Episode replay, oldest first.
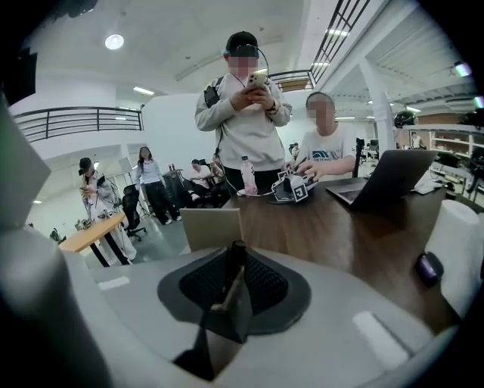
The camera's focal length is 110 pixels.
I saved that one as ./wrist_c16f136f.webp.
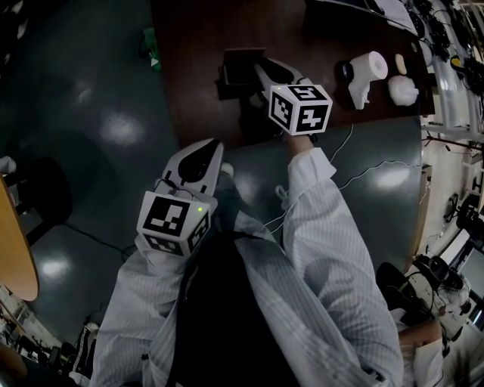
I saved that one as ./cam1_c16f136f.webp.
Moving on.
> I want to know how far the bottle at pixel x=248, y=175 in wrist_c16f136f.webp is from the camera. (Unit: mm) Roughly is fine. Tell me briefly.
Maybe 568 mm.
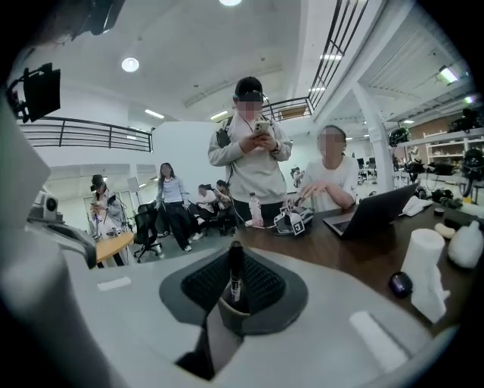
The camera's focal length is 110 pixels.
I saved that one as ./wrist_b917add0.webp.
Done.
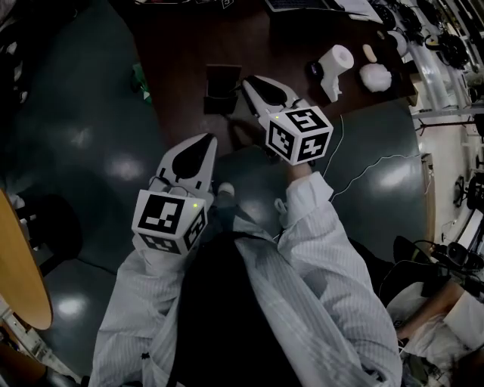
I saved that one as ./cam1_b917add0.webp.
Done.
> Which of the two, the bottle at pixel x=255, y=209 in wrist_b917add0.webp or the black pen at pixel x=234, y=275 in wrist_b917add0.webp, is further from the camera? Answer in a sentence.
That's the bottle.
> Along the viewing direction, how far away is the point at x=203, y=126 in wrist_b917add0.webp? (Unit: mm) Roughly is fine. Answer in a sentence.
The point at x=203, y=126 in wrist_b917add0.webp sits about 2930 mm away.
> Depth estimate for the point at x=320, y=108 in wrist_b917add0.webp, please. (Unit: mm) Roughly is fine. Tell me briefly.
Roughly 2495 mm.
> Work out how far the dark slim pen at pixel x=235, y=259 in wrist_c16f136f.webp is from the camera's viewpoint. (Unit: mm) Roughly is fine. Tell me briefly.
Looks like 105 mm.
